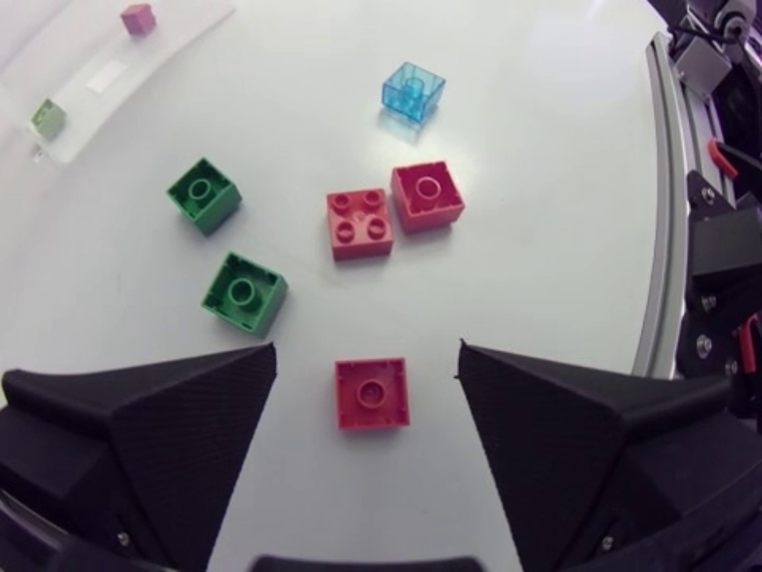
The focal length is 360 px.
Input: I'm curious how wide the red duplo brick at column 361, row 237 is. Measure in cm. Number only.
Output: 3.2
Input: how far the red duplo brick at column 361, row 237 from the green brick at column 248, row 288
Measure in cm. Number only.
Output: 6.3
